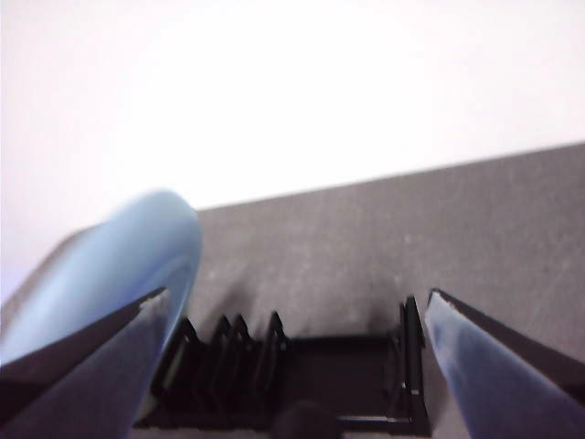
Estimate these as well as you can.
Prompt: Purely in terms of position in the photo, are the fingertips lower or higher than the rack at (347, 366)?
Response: Higher.

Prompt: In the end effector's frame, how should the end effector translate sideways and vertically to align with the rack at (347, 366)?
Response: Right by 6.0 centimetres / down by 28.2 centimetres.

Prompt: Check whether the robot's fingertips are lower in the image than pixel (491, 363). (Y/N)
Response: N.

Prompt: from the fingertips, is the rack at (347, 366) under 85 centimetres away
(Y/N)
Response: Y.

